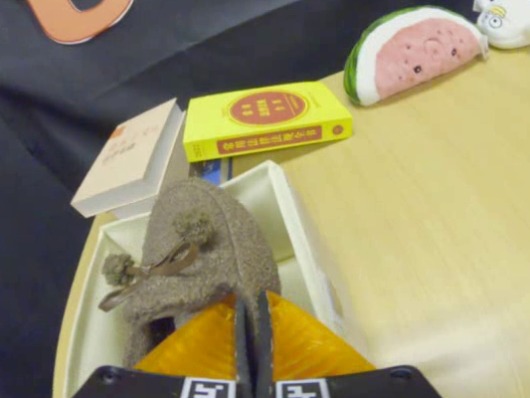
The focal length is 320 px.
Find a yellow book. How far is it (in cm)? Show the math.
Position in the image: (266, 119)
Endpoints: (183, 131), (344, 106)
Span in pixels = √((344 - 183)² + (131 - 106)²) = 163 px
Physical span ≈ 27.2 cm
Distance = focal length × physical span / span in pixels = 320 × 27.2 / 163 = 53.4 cm
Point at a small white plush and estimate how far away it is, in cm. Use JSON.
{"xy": [515, 19], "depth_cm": 44.6}
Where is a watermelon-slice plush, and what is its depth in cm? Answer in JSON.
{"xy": [414, 52], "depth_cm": 49.8}
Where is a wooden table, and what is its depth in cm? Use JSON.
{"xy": [515, 207], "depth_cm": 27.4}
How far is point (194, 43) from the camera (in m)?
0.741
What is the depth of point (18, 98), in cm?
72.9
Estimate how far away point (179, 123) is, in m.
0.588
